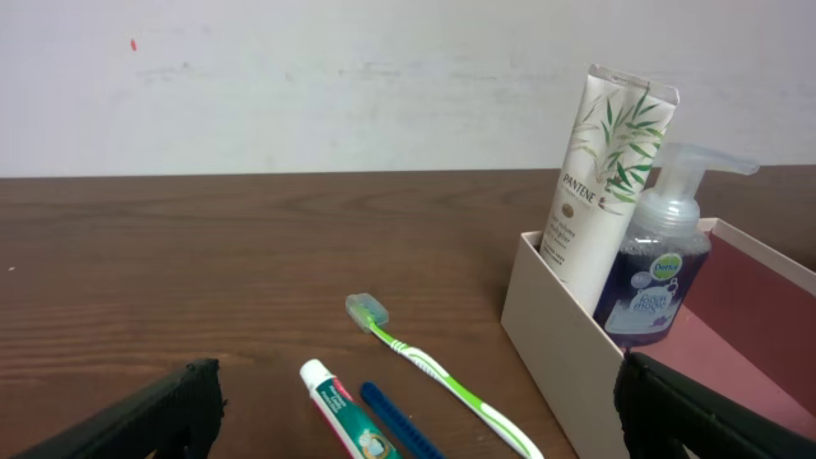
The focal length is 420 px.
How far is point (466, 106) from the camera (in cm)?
59.6
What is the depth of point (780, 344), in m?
0.307
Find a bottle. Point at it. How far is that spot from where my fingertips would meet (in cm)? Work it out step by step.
Where the fingertips would meet: at (407, 377), depth ≈ 9.5 cm
Bottle: at (627, 106), depth ≈ 22.8 cm
Ahead = object depth - fingertip depth = 22.8 - 9.5 = 13.3 cm
Right of the fingertips ≈ 12.1 cm
Down from the fingertips ≈ -10.3 cm
Total distance = √(ahead² + right² + down²) = √(13.3² + 12.1² + (-10.3)²) = 20.7 cm
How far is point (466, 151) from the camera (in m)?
0.635
